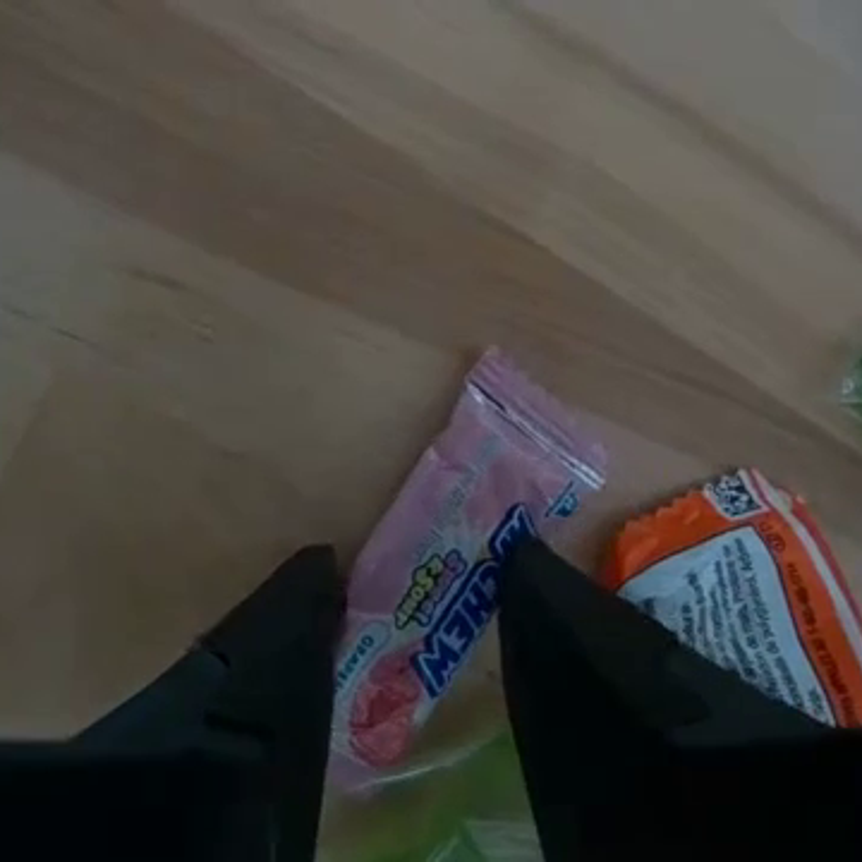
If you traced a finger across the picture starting from its left side, would it hit the orange pack at <750, 609> after the pink chew at <451, 575>?
Yes.

If a printed copy of the photo were rotated by 180 degrees once, where would the orange pack at <750, 609> be, right or left?
Left.

